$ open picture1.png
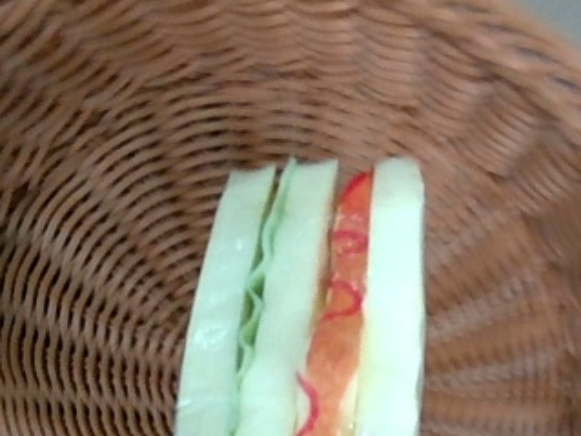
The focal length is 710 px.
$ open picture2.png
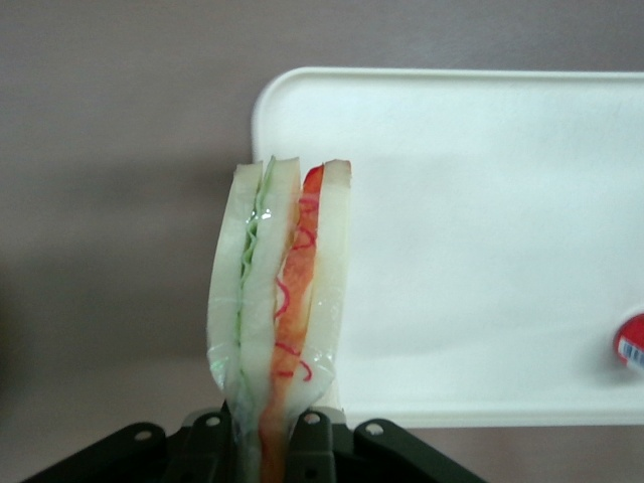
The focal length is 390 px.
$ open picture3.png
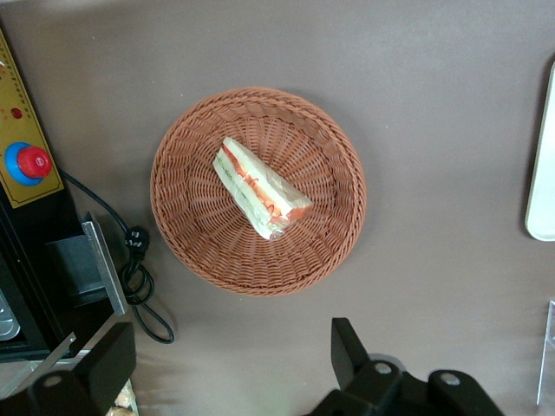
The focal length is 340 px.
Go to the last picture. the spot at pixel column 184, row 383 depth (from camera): 648 mm
